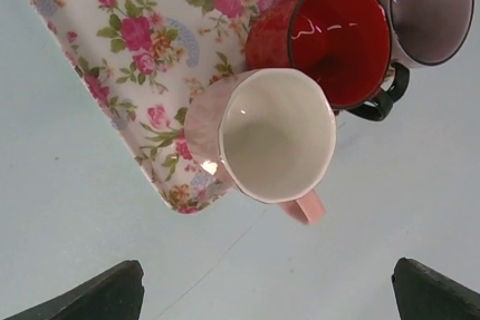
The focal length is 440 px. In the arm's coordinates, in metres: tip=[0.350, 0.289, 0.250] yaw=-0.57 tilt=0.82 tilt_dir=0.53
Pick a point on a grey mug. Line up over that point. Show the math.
Grey mug: at (433, 2)
Where the gripper would land: (144, 191)
Gap right in the picture ≈ 0.227 m
Gap up in the picture ≈ 0.152 m
Picture right, in the arm's axes = (cos(yaw), sin(yaw)) = (cos(-0.57), sin(-0.57)) = (0.842, -0.540)
Picture up, in the arm's axes = (-sin(yaw), cos(yaw)) = (0.540, 0.842)
Move = gap right · picture right + gap up · picture up = 0.227 · (0.842, -0.540) + 0.152 · (0.540, 0.842) = (0.273, 0.005) m
Goal = tip + move = (0.350, 0.289) + (0.273, 0.005) = (0.623, 0.294) m
Distance to move = √(0.273² + 0.005²) = 0.273 m
Already lined up (within 0.02 m)? 0.273 ≥ 0.02, so no
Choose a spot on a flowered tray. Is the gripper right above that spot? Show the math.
Flowered tray: at (98, 38)
Where the gripper would land: (144, 191)
Gap right in the picture ≈ -0.029 m
Gap up in the picture ≈ 0.116 m
Picture right, in the arm's axes = (cos(yaw), sin(yaw)) = (cos(-0.57), sin(-0.57)) = (0.842, -0.540)
Picture up, in the arm's axes = (-sin(yaw), cos(yaw)) = (0.540, 0.842)
Move = gap right · picture right + gap up · picture up = -0.029 · (0.842, -0.540) + 0.116 · (0.540, 0.842) = (0.038, 0.113) m
Goal = tip + move = (0.350, 0.289) + (0.038, 0.113) = (0.388, 0.402) m
Distance to move = √(0.038² + 0.113²) = 0.119 m
Lined up (within 0.02 m)? 0.119 ≥ 0.02, so no
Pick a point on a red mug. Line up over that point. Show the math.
Red mug: at (338, 42)
Where the gripper would land: (144, 191)
Gap right in the picture ≈ 0.157 m
Gap up in the picture ≈ 0.121 m
Picture right, in the arm's axes = (cos(yaw), sin(yaw)) = (cos(-0.57), sin(-0.57)) = (0.842, -0.540)
Picture up, in the arm's axes = (-sin(yaw), cos(yaw)) = (0.540, 0.842)
Move = gap right · picture right + gap up · picture up = 0.157 · (0.842, -0.540) + 0.121 · (0.540, 0.842) = (0.198, 0.017) m
Goal = tip + move = (0.350, 0.289) + (0.198, 0.017) = (0.548, 0.306) m
Distance to move = √(0.198² + 0.017²) = 0.199 m
Already lined up (within 0.02 m)? 0.199 ≥ 0.02, so no
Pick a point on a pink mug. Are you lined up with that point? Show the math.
Pink mug: at (271, 137)
Where the gripper would land: (144, 191)
Gap right in the picture ≈ 0.092 m
Gap up in the picture ≈ 0.044 m
Picture right, in the arm's axes = (cos(yaw), sin(yaw)) = (cos(-0.57), sin(-0.57)) = (0.842, -0.540)
Picture up, in the arm's axes = (-sin(yaw), cos(yaw)) = (0.540, 0.842)
Move = gap right · picture right + gap up · picture up = 0.092 · (0.842, -0.540) + 0.044 · (0.540, 0.842) = (0.101, -0.013) m
Goal = tip + move = (0.350, 0.289) + (0.101, -0.013) = (0.451, 0.276) m
Distance to move = √(0.101² + (-0.013)²) = 0.102 m
Lined up (within 0.02 m)? 0.102 ≥ 0.02, so no
